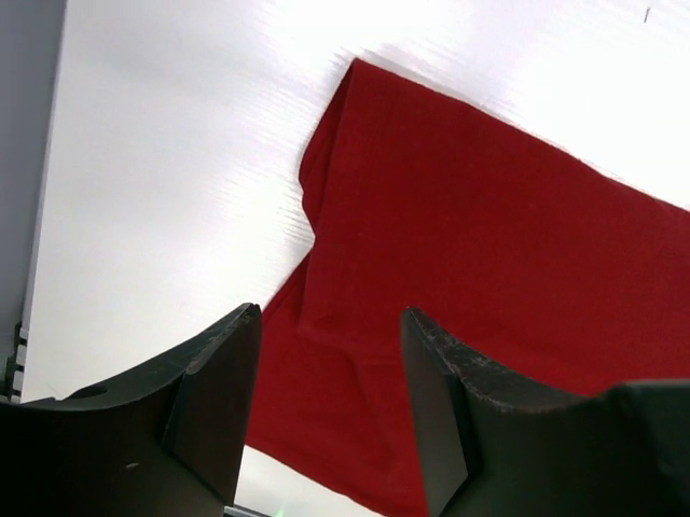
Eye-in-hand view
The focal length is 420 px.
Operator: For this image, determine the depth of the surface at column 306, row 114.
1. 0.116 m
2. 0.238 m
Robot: 2
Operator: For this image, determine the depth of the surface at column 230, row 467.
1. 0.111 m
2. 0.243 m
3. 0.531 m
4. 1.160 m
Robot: 1
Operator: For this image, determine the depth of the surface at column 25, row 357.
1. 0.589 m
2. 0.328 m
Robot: 2
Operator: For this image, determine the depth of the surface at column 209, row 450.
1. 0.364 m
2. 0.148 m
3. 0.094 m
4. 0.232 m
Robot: 3
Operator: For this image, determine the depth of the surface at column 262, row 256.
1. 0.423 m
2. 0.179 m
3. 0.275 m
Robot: 3
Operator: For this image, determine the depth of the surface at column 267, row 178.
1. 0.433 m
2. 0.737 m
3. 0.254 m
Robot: 3
